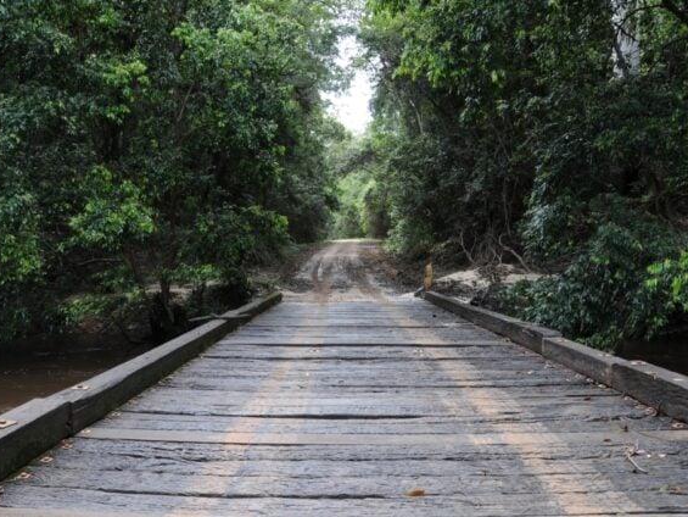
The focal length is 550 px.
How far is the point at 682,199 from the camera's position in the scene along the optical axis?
12.1 m

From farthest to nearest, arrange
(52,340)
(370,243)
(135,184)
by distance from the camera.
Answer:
(370,243) → (52,340) → (135,184)

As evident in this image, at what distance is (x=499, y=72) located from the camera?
23.8 feet

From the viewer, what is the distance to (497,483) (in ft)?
8.49

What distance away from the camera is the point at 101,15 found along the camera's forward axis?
9.02m

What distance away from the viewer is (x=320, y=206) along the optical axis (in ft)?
100

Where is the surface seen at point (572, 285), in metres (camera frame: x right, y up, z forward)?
(3.40, -0.41, 8.16)

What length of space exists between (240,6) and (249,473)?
10.8m

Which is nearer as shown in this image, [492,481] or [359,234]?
[492,481]

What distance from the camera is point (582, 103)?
8480mm

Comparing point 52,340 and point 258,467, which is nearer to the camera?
point 258,467

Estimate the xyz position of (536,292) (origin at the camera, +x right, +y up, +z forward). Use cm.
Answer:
(308, -54, 878)

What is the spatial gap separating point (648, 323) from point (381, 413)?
6.42m

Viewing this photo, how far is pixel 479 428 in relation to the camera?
338 cm

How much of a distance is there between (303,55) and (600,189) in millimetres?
12591

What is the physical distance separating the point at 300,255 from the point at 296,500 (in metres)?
27.5

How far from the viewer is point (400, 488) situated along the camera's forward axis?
2541 mm

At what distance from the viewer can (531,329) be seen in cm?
602

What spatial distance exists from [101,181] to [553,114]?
7.45 metres

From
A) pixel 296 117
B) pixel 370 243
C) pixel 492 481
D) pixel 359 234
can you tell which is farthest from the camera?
pixel 359 234

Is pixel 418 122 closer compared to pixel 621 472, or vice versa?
pixel 621 472

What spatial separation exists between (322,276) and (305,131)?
5801 millimetres

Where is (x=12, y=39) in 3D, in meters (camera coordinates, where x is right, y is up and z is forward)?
(-4.97, 3.28, 8.12)
